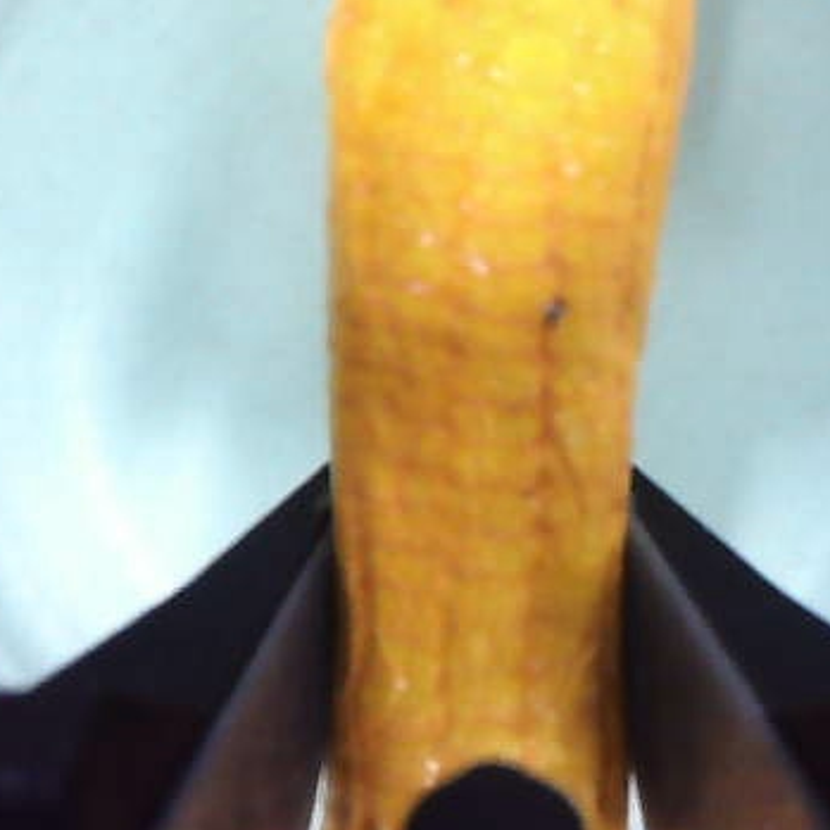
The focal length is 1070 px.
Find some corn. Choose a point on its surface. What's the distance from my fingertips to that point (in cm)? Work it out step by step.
Where the fingertips would meet: pixel (477, 489), depth ≈ 13.4 cm
Corn: pixel (505, 336), depth ≈ 9.4 cm
Forward = object depth - fingertip depth = 9.4 - 13.4 = -4.0 cm
Right of the fingertips ≈ 0.3 cm
Down from the fingertips ≈ -2.1 cm
Distance = sqrt(forward^2 + right^2 + down^2) = sqrt((-4.0)^2 + 0.3^2 + (-2.1)^2) = 4.5 cm
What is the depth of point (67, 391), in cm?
15.1
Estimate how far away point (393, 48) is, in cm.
9.3
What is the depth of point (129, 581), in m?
0.155
